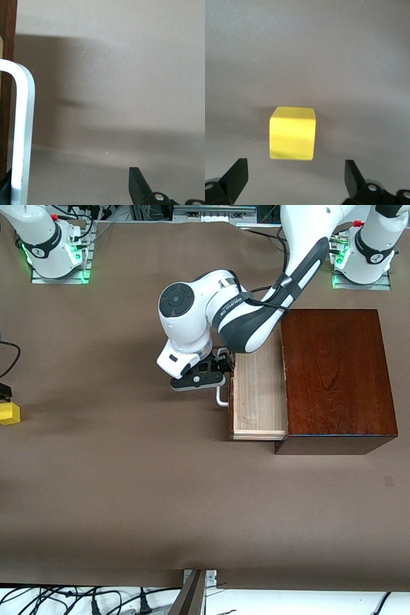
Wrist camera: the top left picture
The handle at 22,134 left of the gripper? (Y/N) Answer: Y.
